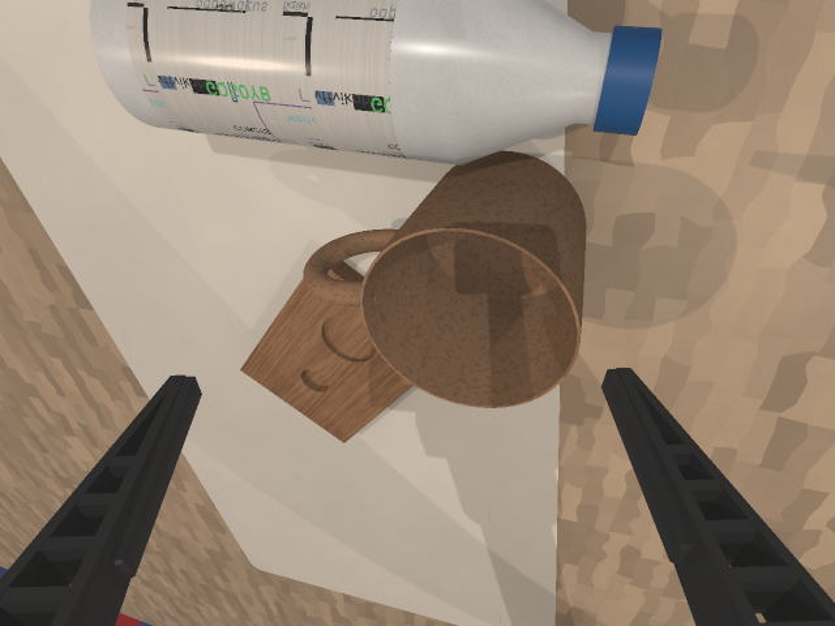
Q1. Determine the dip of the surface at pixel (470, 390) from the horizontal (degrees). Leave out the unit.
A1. 89

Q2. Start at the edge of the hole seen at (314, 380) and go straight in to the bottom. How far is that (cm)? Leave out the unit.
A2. 0.5

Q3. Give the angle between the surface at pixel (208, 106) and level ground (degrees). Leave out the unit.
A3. 22

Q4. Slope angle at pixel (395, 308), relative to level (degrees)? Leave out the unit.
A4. 88

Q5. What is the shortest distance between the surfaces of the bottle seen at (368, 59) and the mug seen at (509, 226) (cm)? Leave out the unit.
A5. 0.7

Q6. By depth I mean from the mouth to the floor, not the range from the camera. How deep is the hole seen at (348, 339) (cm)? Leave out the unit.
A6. 0.3

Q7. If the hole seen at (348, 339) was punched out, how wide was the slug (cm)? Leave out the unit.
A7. 3.4

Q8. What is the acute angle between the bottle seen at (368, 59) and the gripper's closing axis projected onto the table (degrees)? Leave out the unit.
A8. 1

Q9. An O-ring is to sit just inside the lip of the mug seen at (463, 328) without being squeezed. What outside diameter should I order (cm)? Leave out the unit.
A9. 7.5

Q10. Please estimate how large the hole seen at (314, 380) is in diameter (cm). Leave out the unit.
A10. 1.9

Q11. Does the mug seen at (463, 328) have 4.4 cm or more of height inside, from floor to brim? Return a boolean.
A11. true

